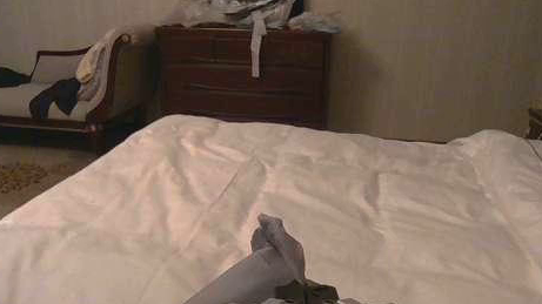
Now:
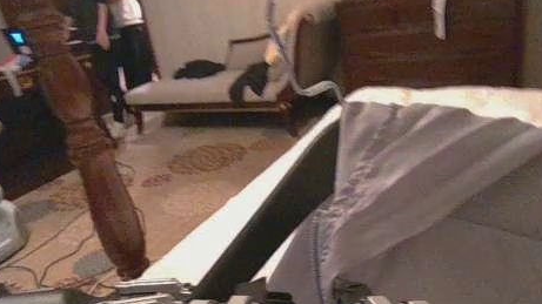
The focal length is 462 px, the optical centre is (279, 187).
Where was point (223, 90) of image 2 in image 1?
[25, 104]
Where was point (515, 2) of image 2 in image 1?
[322, 55]
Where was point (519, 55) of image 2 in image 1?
[323, 102]
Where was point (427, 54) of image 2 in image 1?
[243, 91]
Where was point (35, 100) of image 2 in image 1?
out of view
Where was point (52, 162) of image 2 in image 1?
out of view
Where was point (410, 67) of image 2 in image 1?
[228, 102]
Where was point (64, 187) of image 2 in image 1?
out of view
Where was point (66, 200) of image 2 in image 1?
out of view
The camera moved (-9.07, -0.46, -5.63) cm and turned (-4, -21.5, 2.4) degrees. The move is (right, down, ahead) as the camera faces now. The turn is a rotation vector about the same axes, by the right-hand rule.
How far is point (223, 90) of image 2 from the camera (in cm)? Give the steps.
Match in image 1: (25, 104)
Lens distortion: small
Without the rotation = (25, 104) rotated by (4, 21.5, -2.4) degrees = (215, 88)
Parallax in x = 215 − 223 = -8 px, too small to triangulate
Depth ≈ 358.0 cm
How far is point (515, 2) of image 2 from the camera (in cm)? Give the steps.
Match in image 1: (322, 55)
Lens distortion: small
Without the rotation = (322, 55) rotated by (4, 21.5, -2.4) degrees = (509, -4)
Parallax in x = 509 − 515 = -6 px, too small to triangulate
Depth ≈ 267.4 cm
